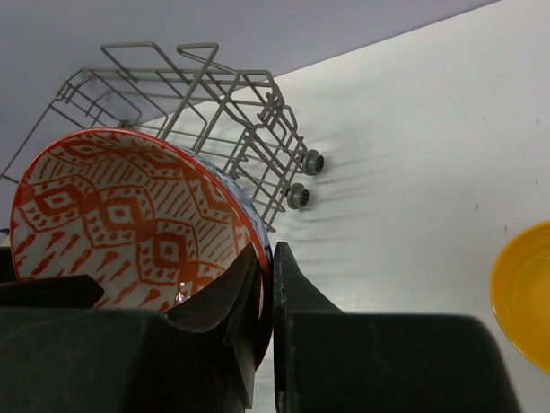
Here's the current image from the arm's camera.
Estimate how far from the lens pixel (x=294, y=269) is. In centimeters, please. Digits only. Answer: 10.9
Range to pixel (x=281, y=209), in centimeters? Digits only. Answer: 48.9
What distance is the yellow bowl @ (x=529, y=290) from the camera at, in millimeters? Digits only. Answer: 292
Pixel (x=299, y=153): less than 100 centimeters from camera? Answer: Yes
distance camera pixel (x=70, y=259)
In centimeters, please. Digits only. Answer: 16.4
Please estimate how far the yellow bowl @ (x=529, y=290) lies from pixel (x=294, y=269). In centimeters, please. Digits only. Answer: 28.4
